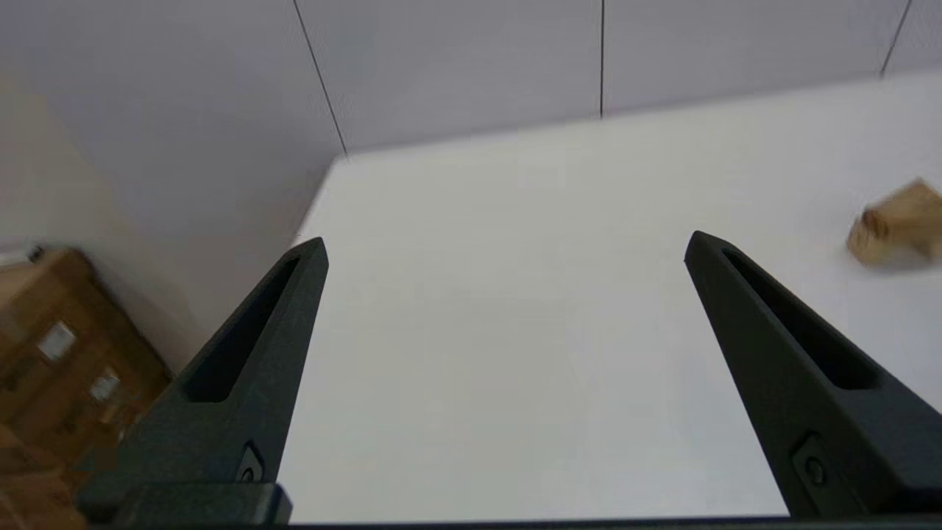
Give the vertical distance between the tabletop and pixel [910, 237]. 31 mm.
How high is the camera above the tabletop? 300 mm.
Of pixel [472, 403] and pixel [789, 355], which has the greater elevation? Pixel [789, 355].
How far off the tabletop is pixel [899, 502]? 230 mm.
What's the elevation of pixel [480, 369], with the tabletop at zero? 0 mm.
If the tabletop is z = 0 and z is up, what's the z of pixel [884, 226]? 43 mm.
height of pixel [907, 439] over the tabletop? 232 mm.
